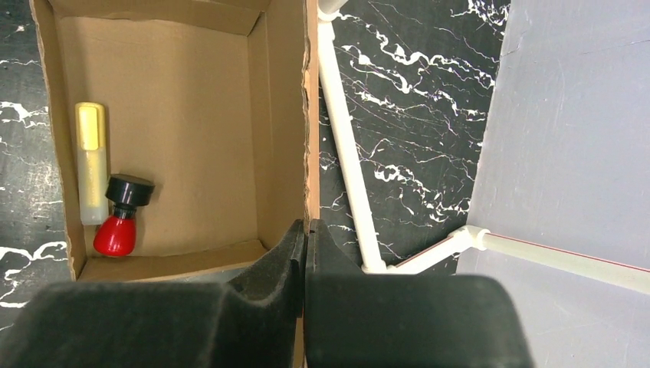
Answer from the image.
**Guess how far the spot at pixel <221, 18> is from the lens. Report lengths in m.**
About 0.327 meters.

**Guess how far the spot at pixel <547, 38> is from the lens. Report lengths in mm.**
About 496 millimeters.

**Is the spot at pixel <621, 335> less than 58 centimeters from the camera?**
Yes.

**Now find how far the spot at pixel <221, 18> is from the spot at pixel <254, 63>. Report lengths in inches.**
About 2.1 inches.

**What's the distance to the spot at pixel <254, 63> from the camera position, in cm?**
About 33.9 centimeters.

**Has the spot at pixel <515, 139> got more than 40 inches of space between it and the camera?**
No.

